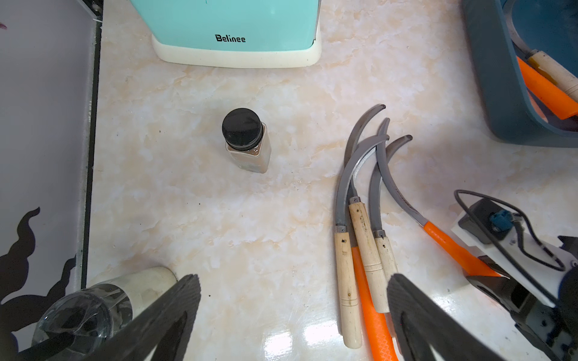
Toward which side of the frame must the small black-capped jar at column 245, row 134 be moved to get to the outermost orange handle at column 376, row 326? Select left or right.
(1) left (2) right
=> 2
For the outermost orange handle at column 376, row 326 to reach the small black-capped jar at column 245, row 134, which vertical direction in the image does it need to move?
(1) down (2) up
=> 2
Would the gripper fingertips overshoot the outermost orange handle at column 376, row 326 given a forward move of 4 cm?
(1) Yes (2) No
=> 2
